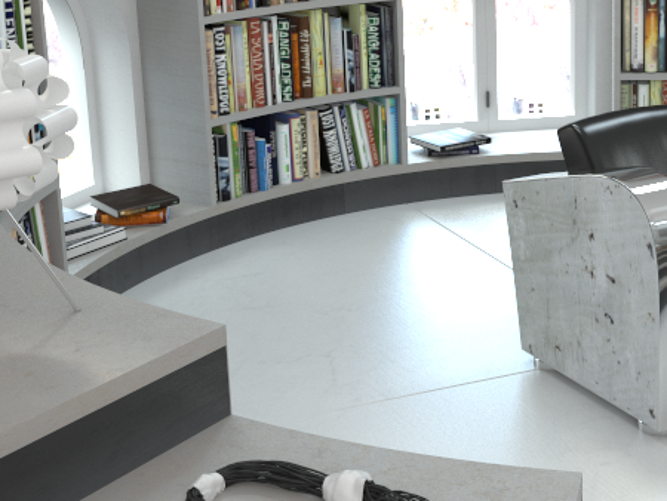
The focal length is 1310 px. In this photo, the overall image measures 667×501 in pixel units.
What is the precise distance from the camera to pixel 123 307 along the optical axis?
8.19 feet

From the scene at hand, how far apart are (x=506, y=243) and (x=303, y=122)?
0.98m

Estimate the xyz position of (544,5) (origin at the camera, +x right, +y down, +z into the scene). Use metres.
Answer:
(5.26, -6.10, 32.16)

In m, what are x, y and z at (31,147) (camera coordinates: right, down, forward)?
(-0.51, -0.17, 2.23)

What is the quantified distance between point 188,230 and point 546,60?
2852cm

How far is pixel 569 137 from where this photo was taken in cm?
379

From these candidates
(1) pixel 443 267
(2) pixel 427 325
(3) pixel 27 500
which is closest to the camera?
(3) pixel 27 500

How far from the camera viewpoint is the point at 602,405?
3.61 metres

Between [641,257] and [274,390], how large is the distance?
115cm

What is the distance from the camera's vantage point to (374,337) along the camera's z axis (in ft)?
13.7

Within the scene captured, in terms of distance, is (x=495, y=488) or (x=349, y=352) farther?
(x=349, y=352)

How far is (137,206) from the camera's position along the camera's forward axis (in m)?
4.82

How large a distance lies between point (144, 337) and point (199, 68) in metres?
2.70

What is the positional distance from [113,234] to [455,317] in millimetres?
1257

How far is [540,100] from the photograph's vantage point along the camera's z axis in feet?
107

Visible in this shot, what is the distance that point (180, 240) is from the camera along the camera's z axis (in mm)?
4959

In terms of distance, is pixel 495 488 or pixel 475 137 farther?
pixel 475 137

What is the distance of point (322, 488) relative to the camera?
2.09 m

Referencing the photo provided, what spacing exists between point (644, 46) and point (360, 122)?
4.31 ft

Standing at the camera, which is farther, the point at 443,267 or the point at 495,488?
the point at 443,267

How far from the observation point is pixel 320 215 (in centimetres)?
545

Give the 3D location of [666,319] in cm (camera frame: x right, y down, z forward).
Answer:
(83, 17, 328)

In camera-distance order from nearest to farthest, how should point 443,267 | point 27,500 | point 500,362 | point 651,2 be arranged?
point 27,500, point 500,362, point 443,267, point 651,2
